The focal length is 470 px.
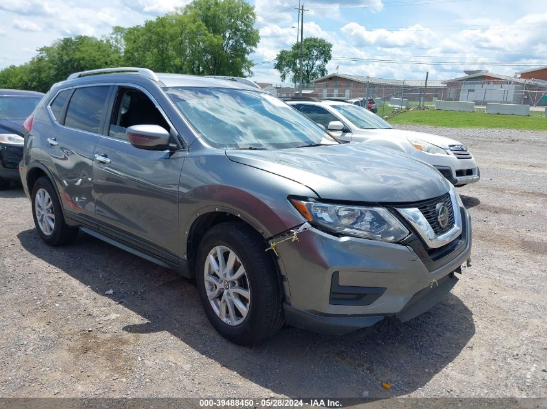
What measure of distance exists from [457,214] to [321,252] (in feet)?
4.38

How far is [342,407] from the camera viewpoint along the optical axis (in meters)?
2.66

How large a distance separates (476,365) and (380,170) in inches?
56.1

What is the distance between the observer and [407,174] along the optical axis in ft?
10.9

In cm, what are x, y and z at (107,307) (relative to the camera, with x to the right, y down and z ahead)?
(-138, 86, 389)

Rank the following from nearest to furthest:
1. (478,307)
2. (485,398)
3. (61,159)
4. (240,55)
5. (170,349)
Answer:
1. (485,398)
2. (170,349)
3. (478,307)
4. (61,159)
5. (240,55)

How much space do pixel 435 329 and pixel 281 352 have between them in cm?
120

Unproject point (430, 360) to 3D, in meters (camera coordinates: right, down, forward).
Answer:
(1.04, 1.04, 3.12)

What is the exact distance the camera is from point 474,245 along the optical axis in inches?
215

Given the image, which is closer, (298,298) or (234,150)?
(298,298)

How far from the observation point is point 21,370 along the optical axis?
3000 mm

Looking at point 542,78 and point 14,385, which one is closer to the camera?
point 14,385

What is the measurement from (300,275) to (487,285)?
7.79ft

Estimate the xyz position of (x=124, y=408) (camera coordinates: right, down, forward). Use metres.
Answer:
(-0.84, 1.15, 2.64)

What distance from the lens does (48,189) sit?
511 centimetres

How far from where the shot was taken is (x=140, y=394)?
2762 millimetres

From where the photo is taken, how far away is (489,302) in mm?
3982

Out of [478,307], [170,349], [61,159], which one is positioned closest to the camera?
[170,349]

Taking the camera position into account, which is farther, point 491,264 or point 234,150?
point 491,264

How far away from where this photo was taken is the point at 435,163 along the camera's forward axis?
746 cm

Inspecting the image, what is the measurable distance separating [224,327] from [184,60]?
196 ft

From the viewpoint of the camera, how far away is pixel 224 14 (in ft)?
206

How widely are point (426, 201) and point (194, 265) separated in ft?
5.79
